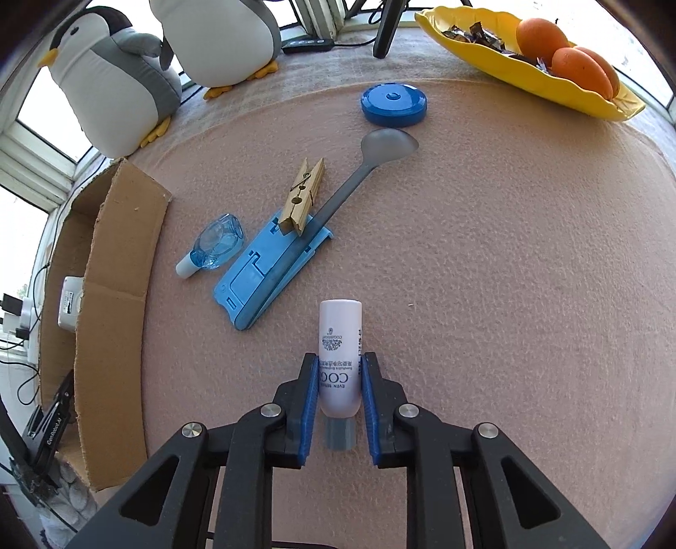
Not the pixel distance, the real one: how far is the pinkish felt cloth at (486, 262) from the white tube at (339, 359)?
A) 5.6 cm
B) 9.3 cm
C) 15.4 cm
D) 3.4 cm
B
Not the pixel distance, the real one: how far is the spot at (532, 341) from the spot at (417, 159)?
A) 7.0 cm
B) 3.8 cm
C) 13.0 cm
C
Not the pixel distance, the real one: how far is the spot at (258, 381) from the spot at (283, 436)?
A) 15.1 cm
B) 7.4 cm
B
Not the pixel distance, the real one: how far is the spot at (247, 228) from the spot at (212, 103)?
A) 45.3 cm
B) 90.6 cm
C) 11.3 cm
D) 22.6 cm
D
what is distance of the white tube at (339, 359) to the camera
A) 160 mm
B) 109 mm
B
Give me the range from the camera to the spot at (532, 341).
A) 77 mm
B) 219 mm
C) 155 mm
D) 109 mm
D
